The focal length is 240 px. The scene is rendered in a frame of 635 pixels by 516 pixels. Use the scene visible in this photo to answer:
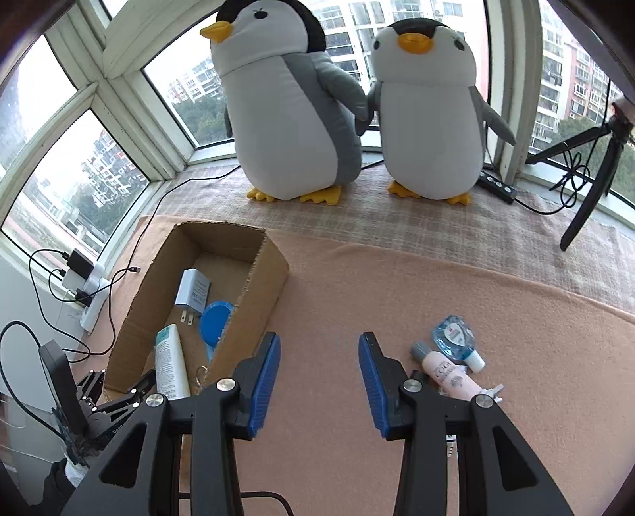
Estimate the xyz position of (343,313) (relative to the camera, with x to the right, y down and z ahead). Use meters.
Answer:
(0.023, 0.036, 0.232)

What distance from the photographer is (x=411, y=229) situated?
0.258m

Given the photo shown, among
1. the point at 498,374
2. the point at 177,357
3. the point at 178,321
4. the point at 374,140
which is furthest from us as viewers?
the point at 374,140

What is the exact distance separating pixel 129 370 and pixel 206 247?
0.207m

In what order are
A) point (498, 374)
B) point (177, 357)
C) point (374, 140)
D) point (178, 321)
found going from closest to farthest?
point (498, 374) → point (177, 357) → point (178, 321) → point (374, 140)

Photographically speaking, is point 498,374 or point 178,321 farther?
point 178,321

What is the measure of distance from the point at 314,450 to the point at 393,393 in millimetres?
155

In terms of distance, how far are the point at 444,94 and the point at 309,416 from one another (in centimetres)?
31.3

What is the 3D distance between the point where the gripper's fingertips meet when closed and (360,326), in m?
0.100

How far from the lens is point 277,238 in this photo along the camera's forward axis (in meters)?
0.303

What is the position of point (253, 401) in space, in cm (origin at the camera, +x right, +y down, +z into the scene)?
(-2.1, 4.1, 7.1)

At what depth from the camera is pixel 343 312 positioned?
23.2 centimetres

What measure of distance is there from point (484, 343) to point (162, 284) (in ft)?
1.233

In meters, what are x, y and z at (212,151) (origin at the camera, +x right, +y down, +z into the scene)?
(-0.250, -0.294, 0.485)

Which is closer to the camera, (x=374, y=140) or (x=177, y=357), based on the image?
(x=177, y=357)

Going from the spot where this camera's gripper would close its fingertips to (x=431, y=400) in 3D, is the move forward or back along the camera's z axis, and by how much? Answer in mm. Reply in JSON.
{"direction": "back", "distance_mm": 63}

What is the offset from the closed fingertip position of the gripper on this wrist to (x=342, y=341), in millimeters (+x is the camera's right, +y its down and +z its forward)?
(20, 24, 90)

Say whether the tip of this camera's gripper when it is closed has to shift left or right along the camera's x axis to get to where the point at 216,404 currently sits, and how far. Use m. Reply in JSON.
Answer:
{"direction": "left", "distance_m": 0.033}

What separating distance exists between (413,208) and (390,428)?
0.859 feet

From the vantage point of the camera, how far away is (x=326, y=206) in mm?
310

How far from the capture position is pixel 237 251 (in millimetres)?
284

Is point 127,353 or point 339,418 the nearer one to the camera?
point 339,418

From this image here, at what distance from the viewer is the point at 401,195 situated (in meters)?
0.281

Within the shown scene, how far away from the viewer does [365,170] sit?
0.327 m

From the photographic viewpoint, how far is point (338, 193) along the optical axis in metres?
0.307

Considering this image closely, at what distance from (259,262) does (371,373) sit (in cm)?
14.8

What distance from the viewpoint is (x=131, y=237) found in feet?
1.491
